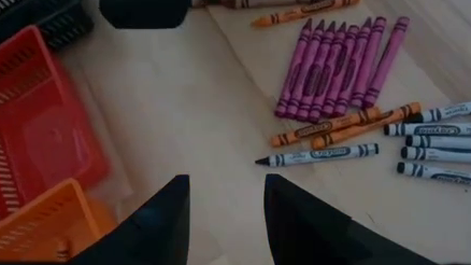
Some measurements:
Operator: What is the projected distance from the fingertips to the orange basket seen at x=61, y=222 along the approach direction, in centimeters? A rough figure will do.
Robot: 15 cm
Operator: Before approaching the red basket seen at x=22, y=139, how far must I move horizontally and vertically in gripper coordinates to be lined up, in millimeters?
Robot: 181 mm left, then 78 mm down
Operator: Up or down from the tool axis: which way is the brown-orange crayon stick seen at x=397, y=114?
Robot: down
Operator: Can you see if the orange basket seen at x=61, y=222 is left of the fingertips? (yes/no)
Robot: yes
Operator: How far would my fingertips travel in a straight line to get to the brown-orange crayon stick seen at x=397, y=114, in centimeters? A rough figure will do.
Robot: 21 cm
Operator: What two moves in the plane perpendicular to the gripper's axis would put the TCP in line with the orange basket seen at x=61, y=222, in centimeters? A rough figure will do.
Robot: 12 cm left, then 12 cm down
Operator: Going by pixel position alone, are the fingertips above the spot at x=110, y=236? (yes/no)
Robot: yes
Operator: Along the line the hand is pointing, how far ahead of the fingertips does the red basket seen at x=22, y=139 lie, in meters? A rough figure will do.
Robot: 0.22 m
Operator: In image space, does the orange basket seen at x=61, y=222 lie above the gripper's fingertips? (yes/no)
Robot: no
